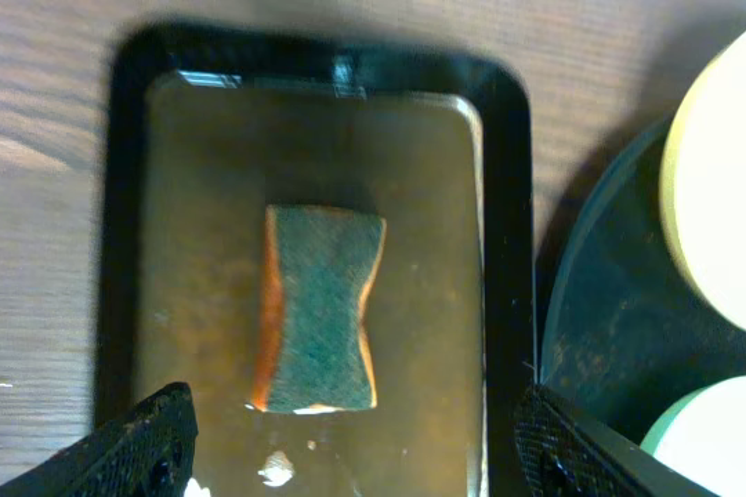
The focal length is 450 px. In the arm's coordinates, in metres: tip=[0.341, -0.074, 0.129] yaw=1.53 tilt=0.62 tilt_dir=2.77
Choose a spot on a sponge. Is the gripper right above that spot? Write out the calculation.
Sponge: at (323, 240)
Going straight down, the gripper lands at: (299, 356)
Offset right in the image ~ 0.009 m
Offset up in the image ~ 0.050 m
Image right, in the arm's axes = (cos(yaw), sin(yaw)) = (cos(1.53), sin(1.53)) = (0.041, 0.999)
Image up, in the arm's axes = (-sin(yaw), cos(yaw)) = (-0.999, 0.041)
Move = offset right * image right + offset up * image up = 0.009 * (0.041, 0.999) + 0.050 * (-0.999, 0.041) = (-0.050, 0.011) m
New position = tip + move = (0.341, -0.074) + (-0.050, 0.011) = (0.291, -0.063) m
Length of the move = sqrt((-0.050)**2 + 0.011**2) = 0.051 m
Lined up (within 0.02 m)? 0.051 >= 0.02, so no
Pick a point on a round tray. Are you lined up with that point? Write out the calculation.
Round tray: at (640, 345)
Going straight down, the gripper lands at: (299, 356)
Offset right in the image ~ 0.202 m
Offset up in the image ~ 0.001 m
Image right, in the arm's axes = (cos(yaw), sin(yaw)) = (cos(1.53), sin(1.53)) = (0.041, 0.999)
Image up, in the arm's axes = (-sin(yaw), cos(yaw)) = (-0.999, 0.041)
Move = offset right * image right + offset up * image up = 0.202 * (0.041, 0.999) + 0.001 * (-0.999, 0.041) = (0.007, 0.202) m
New position = tip + move = (0.341, -0.074) + (0.007, 0.202) = (0.348, 0.128) m
Length of the move = sqrt(0.007**2 + 0.202**2) = 0.202 m
Lined up (within 0.02 m)? 0.202 >= 0.02, so no
